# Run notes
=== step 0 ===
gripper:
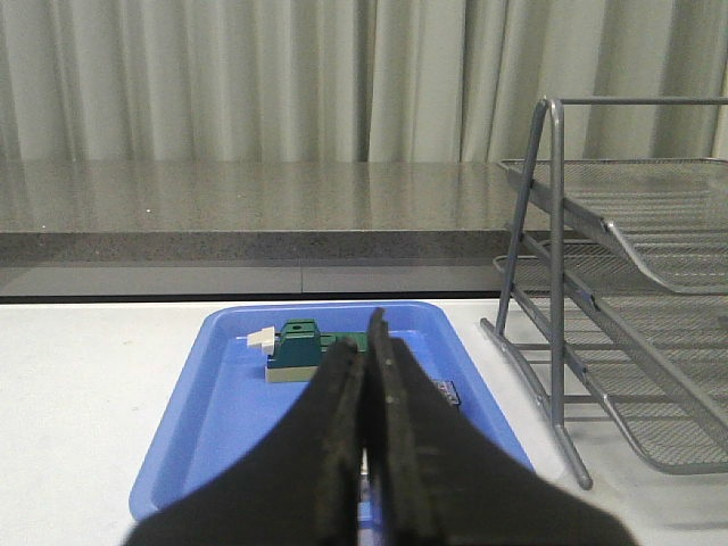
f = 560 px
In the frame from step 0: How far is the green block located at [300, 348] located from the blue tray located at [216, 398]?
Straight line: 3.4 inches.

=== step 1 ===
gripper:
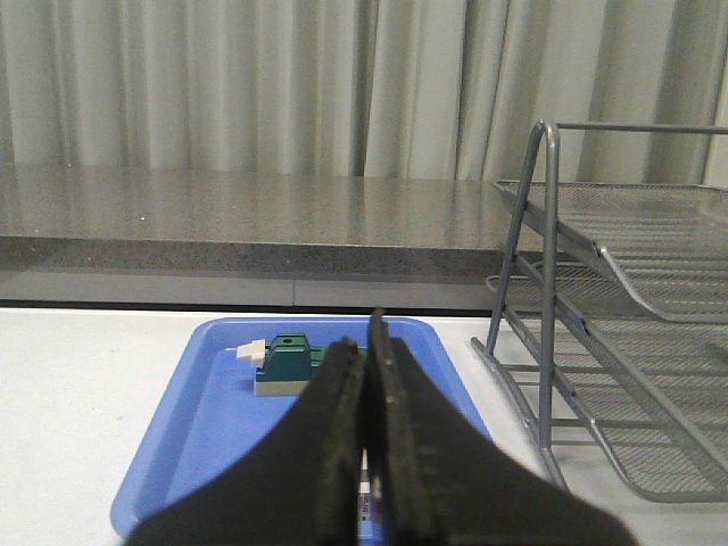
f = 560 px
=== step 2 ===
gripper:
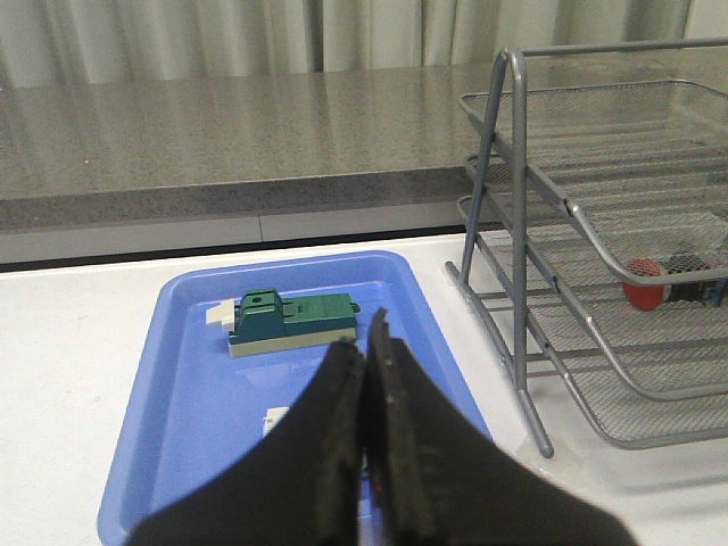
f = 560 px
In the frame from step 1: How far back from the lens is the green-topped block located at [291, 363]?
Approximately 20.8 inches.

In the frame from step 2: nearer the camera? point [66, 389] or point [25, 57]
Closer: point [66, 389]

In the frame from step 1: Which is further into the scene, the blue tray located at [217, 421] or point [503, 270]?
Point [503, 270] is the more distant one.

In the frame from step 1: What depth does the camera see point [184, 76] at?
Its depth is about 51.7 inches.

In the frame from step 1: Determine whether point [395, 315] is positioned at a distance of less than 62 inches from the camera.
Yes

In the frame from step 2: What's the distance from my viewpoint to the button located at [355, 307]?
The camera is 21.7 inches from the button located at [355, 307].

